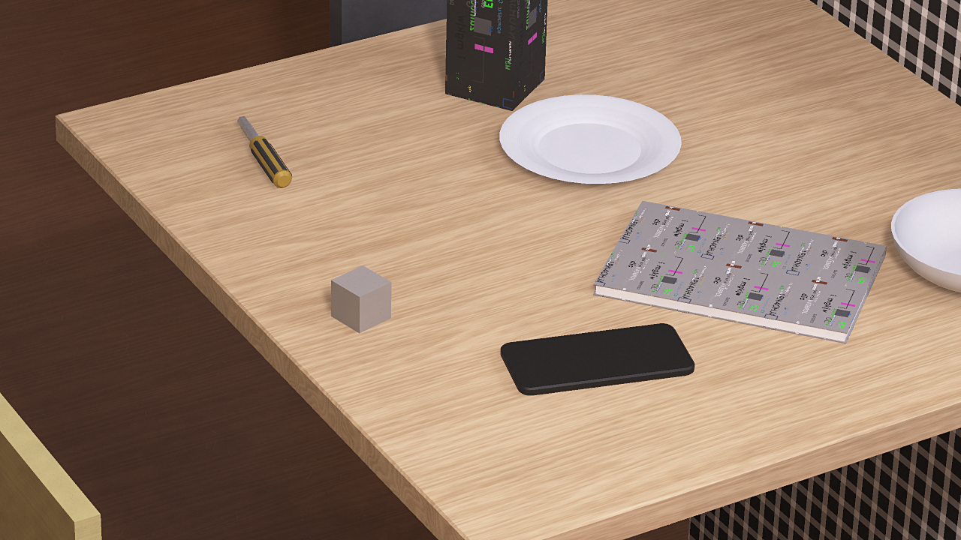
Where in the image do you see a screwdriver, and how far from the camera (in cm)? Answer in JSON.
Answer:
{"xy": [266, 155], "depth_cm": 311.6}

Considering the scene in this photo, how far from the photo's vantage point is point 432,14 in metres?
4.48

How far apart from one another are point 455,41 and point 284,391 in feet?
4.41

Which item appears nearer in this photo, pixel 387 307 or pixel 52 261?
pixel 387 307

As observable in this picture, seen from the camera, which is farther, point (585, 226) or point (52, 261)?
point (52, 261)

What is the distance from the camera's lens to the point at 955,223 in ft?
10.00

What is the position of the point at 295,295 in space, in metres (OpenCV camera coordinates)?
(-0.158, 0.022, 2.946)

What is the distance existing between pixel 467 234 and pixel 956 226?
0.43 meters

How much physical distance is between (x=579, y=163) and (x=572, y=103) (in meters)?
0.10

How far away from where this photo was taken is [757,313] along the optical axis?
291.8 centimetres

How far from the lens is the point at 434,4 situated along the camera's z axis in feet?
14.68

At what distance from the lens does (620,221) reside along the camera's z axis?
10.057 feet

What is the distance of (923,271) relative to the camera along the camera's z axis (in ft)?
9.67

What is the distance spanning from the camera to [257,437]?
4.40m

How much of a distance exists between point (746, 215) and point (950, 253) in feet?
0.61

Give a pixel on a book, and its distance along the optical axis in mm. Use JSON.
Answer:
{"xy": [742, 271], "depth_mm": 2976}

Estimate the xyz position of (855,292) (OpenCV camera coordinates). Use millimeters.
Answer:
(322, 19, 2952)

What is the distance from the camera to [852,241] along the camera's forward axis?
302.4 centimetres

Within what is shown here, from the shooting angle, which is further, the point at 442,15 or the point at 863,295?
the point at 442,15
